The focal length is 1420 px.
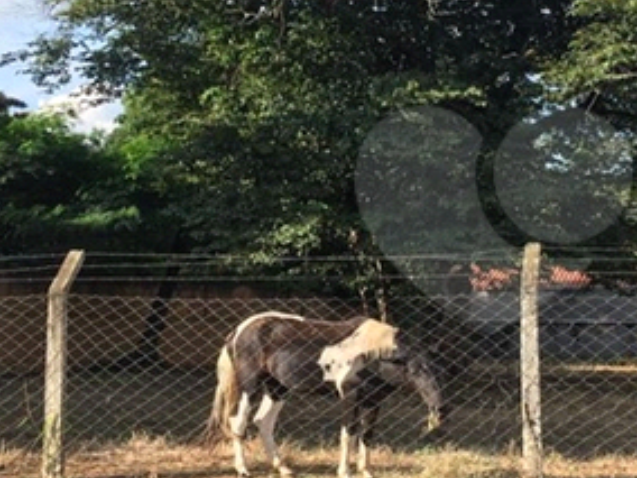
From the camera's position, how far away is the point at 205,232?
648 inches

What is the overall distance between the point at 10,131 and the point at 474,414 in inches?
306

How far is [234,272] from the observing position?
16.6 m

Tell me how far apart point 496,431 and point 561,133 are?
4.24 meters

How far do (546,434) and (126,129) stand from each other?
8425mm

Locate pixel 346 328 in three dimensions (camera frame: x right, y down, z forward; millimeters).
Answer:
(233, 716, 11405)

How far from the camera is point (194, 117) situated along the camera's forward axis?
16.0 metres

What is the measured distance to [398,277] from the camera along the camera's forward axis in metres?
15.9

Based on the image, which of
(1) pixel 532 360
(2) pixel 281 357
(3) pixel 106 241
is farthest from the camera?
(3) pixel 106 241

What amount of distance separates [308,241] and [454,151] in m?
2.03

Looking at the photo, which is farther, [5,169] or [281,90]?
[5,169]

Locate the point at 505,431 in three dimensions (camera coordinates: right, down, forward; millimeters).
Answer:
(1908, 1964, 14332)

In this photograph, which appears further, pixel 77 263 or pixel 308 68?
pixel 308 68

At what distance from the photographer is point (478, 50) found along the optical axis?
17312 millimetres

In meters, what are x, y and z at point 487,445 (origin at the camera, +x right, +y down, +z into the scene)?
(1.61, 1.96, 13.38)

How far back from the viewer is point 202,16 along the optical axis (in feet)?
55.0

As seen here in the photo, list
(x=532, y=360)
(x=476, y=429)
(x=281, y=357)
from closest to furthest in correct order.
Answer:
1. (x=532, y=360)
2. (x=281, y=357)
3. (x=476, y=429)

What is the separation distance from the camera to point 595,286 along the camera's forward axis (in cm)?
1876

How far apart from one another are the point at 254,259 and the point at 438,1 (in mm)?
4087

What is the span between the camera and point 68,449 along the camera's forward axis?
1289 centimetres

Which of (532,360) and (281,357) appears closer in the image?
(532,360)

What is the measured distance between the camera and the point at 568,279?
2224 centimetres

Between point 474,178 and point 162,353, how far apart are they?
6.67 metres
